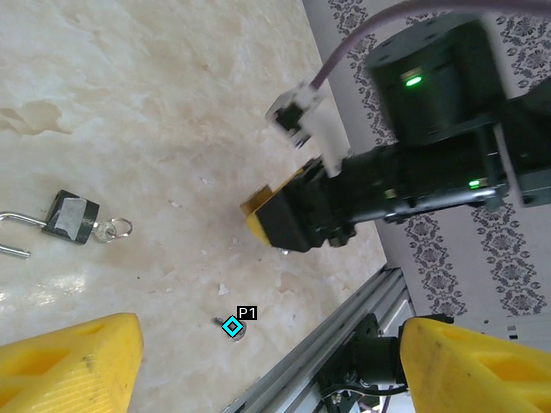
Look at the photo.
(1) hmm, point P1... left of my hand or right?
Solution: I'm going with left.
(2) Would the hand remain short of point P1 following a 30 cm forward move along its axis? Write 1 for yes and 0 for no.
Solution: 0
